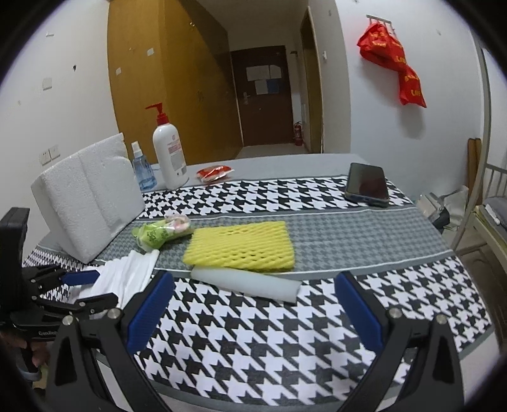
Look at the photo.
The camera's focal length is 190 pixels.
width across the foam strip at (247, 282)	22 mm
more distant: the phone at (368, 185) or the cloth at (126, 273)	the phone
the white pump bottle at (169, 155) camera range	369 mm
